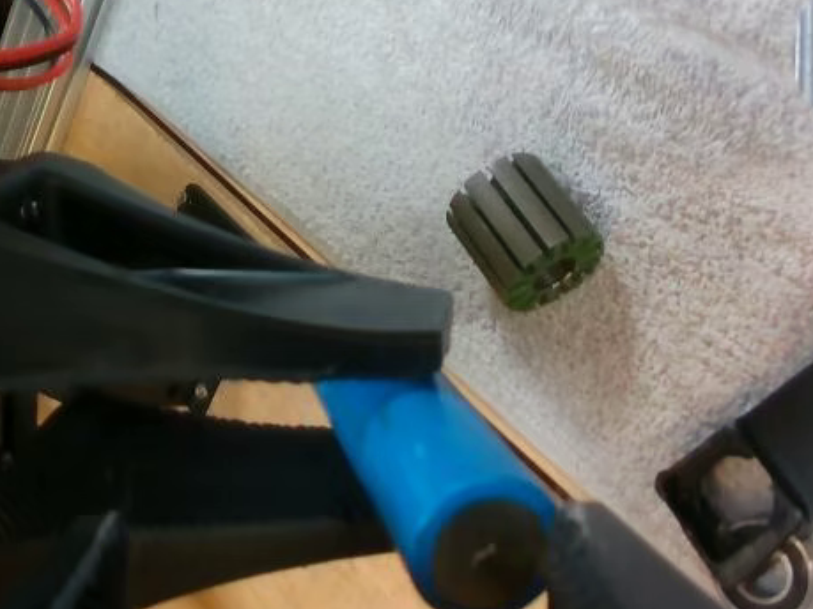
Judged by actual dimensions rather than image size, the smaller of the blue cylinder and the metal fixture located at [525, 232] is the blue cylinder.
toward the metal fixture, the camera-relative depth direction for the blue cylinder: farther
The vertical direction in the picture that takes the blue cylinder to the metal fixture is up.
